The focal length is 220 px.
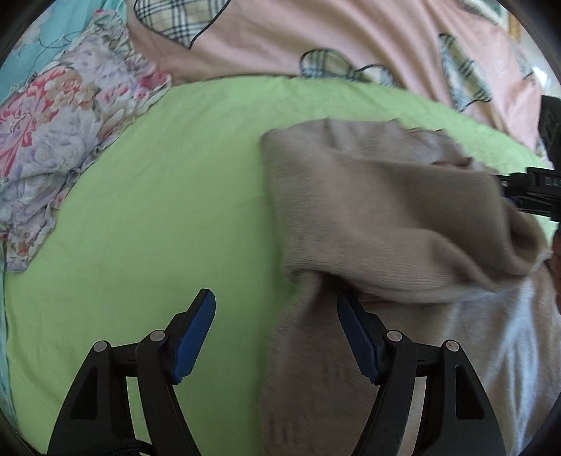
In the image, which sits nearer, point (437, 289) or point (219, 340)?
point (437, 289)

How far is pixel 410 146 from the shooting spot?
20.7cm

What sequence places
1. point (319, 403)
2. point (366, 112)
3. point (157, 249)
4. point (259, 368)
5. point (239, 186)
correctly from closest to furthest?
point (319, 403), point (259, 368), point (157, 249), point (239, 186), point (366, 112)

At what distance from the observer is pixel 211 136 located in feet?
0.749

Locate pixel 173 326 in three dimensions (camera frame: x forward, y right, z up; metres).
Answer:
(0.076, -0.043, -0.038)

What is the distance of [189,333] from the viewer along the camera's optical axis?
74 mm

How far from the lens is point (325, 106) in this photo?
26.5cm

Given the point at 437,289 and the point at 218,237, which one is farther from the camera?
the point at 218,237

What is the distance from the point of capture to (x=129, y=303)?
127 millimetres

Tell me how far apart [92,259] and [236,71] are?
371 millimetres

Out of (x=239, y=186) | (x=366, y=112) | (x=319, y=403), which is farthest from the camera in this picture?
(x=366, y=112)

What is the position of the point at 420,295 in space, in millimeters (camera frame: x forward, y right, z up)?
(94, 78, -32)

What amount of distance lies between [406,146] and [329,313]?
0.214 meters

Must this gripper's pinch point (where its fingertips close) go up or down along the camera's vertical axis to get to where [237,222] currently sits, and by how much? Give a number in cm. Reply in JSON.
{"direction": "up", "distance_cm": 4.5}

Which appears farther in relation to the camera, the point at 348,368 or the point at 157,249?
the point at 157,249

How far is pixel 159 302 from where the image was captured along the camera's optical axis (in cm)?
13.0

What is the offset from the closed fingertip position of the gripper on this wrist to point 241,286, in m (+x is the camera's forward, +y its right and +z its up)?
(0.010, -0.023, 0.001)

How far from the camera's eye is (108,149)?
0.790 ft

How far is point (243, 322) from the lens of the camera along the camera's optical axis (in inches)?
4.98

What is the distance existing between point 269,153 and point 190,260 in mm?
121

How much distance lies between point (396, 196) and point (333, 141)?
3.67 inches

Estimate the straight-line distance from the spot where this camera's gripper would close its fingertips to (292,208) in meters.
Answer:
0.054

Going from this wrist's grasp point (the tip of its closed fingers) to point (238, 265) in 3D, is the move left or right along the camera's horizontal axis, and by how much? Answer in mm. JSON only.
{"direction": "left", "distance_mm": 27}

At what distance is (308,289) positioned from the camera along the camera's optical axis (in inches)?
4.49

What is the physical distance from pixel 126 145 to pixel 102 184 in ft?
0.259

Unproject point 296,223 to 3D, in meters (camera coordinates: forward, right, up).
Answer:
(0.132, 0.012, 0.007)

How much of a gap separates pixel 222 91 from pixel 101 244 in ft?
0.955
